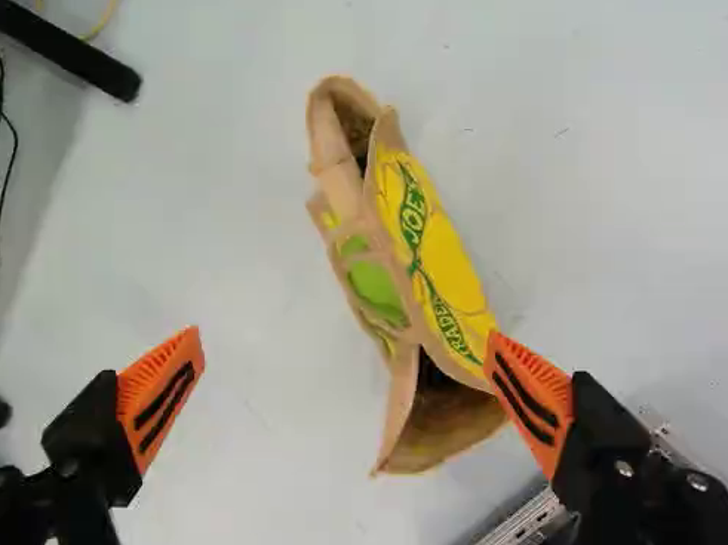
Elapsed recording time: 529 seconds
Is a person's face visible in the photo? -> No, there is no face in view.
Let me check the distance from the spot at pixel [451, 319] to the bag seen at [448, 282]. [mm] No need to be exact. Digits only. -> 60
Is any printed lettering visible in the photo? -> Yes, printed lettering is visible.
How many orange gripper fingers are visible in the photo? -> There are two orange gripper fingers visible.
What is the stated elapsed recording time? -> 529 seconds
